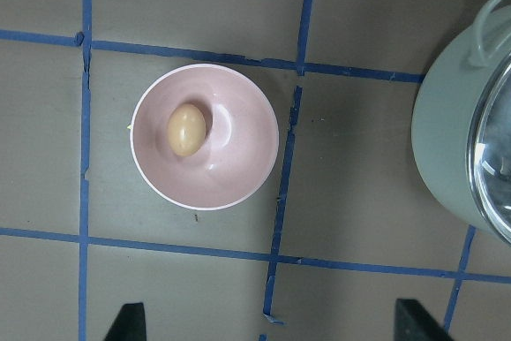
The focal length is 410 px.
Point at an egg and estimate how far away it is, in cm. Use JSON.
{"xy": [186, 129], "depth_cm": 44.0}
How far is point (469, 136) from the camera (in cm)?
34.4
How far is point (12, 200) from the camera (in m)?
0.499
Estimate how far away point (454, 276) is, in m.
0.520
